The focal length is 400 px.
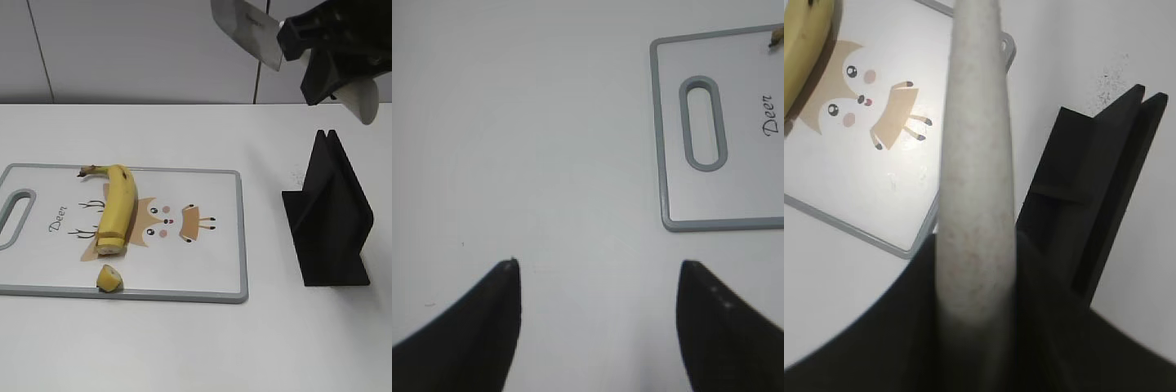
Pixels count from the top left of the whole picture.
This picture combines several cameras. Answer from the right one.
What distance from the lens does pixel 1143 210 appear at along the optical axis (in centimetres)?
36.6

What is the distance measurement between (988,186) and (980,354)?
1.47 inches

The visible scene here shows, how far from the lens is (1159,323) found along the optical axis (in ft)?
1.206

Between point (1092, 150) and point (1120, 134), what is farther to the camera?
point (1092, 150)

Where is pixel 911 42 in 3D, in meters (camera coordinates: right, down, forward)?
(-0.063, -0.141, 0.364)

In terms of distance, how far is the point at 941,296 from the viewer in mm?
93

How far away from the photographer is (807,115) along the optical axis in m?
0.369

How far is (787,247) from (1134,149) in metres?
0.311

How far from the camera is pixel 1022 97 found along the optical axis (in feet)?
1.204

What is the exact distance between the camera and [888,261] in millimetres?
374

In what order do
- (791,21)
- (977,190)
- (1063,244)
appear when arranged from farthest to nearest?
(791,21) > (1063,244) > (977,190)

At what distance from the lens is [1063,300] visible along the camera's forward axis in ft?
0.265

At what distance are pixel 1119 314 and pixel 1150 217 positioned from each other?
0.300 ft

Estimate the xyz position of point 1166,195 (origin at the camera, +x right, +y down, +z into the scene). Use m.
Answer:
(0.169, -0.001, 0.365)

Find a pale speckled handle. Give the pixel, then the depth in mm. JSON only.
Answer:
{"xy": [974, 163], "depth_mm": 92}

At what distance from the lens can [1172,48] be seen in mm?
361

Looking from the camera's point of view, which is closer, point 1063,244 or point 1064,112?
point 1063,244

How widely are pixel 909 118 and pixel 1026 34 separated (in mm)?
133
